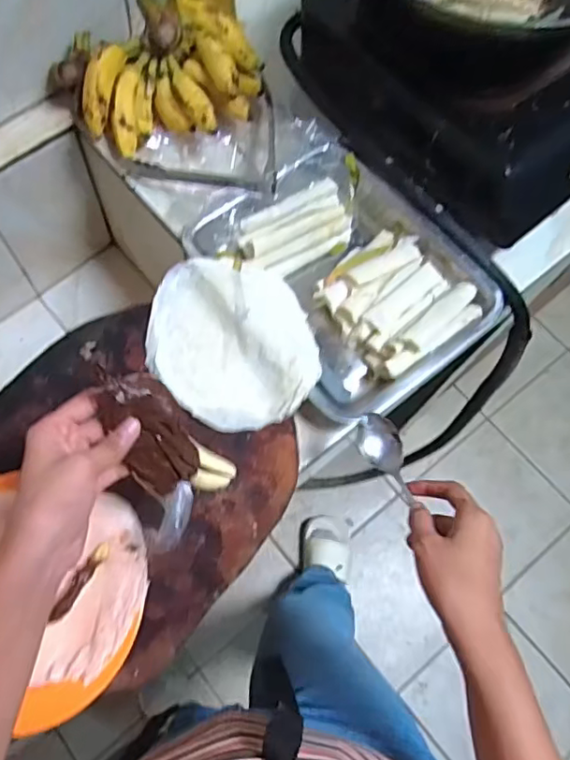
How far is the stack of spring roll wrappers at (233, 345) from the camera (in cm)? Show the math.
Edges: (145, 347), (318, 347)
Physical span ≈ 18.4 cm
Span in pixels = 318 − 145 = 173 px
Focal length ≈ 580 px
Distance = focal length × physical span / span in pixels = 580 × 18.4 / 173 = 61.7 cm
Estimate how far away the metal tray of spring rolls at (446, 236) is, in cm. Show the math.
Edges: (193, 179), (421, 407)
Physical span ≈ 36.5 cm
Span in pixels = √((421 − 193)² + (407 − 179)²) = 322 px
Distance = focal length × physical span / span in pixels = 580 × 36.5 / 322 = 65.7 cm
